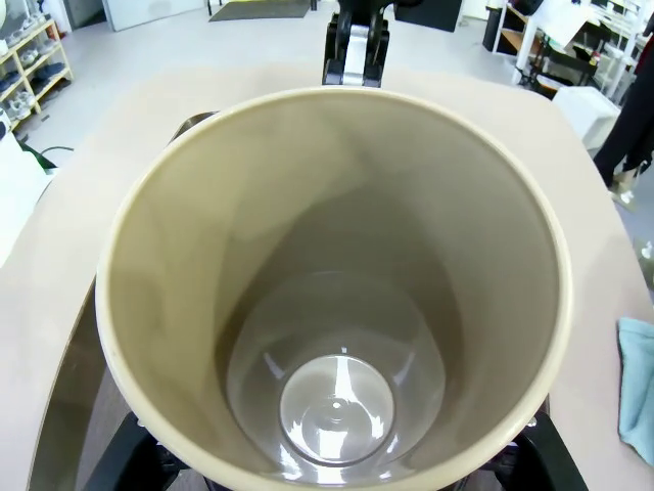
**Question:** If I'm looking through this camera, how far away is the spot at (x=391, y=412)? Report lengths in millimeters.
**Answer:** ~144 millimeters.

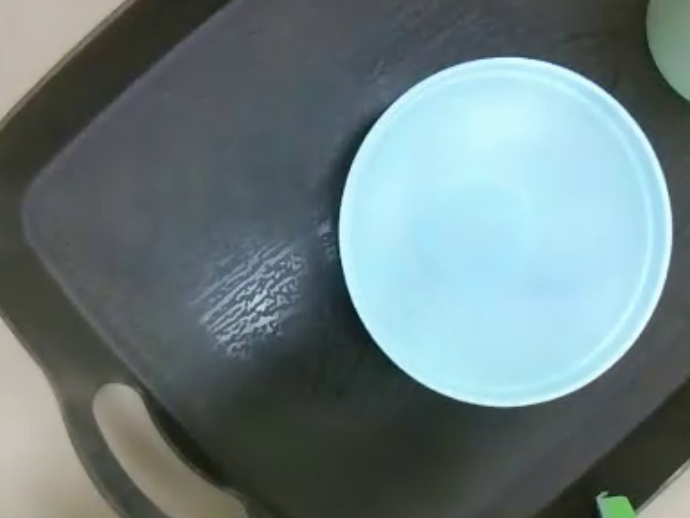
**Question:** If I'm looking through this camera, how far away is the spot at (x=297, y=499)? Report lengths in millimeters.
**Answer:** ~256 millimeters.

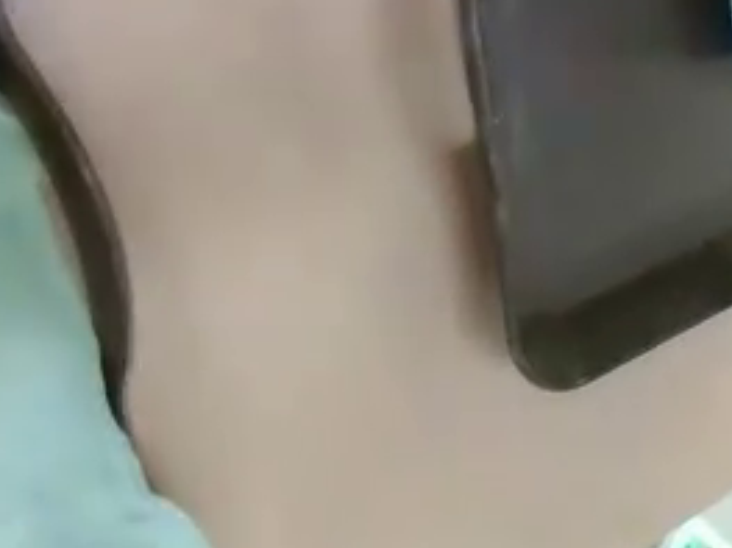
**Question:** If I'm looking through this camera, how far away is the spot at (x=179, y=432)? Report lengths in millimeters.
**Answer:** ~331 millimeters.

